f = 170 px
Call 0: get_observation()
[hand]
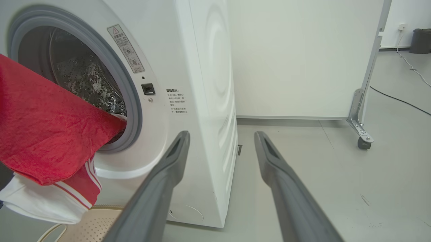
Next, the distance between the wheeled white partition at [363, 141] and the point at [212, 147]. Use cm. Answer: It comes to 73.2 cm.
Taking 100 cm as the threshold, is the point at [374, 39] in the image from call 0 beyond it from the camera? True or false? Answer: false
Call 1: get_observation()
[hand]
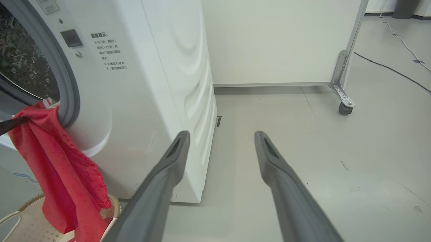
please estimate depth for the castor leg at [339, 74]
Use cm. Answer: I'd say 75.5 cm.
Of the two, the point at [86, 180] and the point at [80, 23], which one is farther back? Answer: It would be the point at [86, 180].
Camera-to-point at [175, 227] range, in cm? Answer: Roughly 46.0 cm.
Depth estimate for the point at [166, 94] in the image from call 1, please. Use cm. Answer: The point at [166, 94] in the image from call 1 sits about 27.7 cm away.
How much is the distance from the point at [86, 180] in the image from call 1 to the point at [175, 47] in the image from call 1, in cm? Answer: It comes to 33.9 cm.
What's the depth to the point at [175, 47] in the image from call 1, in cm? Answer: Close to 31.8 cm.
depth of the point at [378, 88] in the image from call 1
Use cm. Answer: 82.0 cm from the camera.
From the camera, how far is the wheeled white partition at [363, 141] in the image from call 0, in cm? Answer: Maybe 69.6 cm.
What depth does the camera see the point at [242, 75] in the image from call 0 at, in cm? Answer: That's 85.2 cm.
